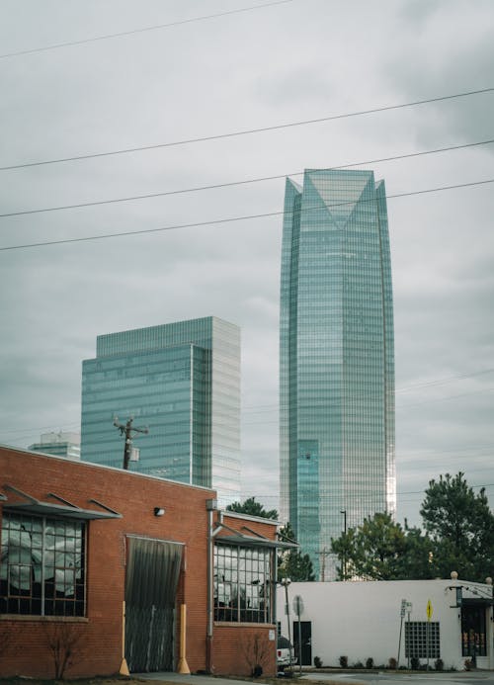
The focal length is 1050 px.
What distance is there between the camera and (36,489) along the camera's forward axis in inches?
1177

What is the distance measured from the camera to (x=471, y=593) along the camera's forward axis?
187 feet

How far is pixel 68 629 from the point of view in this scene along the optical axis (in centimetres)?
3025

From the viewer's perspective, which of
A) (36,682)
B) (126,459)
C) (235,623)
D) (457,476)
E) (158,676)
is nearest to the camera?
(36,682)

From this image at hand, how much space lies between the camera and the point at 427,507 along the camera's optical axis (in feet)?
259

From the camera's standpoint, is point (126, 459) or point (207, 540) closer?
point (207, 540)

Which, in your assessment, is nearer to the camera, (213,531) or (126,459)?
(213,531)

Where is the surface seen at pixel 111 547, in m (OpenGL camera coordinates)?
(-4.28, -6.44, -32.97)

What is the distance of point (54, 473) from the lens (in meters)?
30.8

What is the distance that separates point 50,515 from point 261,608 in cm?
1358

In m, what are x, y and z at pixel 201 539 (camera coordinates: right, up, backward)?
(-1.65, -7.08, -37.69)

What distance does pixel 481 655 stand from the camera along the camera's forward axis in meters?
57.5

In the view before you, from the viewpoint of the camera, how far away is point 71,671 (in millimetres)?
30328

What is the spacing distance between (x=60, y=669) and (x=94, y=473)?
19.5 feet

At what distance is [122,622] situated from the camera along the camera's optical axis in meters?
32.9

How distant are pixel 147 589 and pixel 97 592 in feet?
9.67

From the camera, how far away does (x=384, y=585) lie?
2270 inches

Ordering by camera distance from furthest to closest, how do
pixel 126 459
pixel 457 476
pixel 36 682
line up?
pixel 457 476, pixel 126 459, pixel 36 682

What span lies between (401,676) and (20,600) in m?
23.3

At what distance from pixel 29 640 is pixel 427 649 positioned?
106 ft

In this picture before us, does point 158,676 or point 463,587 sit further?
point 463,587

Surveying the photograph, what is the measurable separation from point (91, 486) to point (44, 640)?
16.1 feet

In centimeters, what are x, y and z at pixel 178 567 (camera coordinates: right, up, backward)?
(-238, -782, -3634)
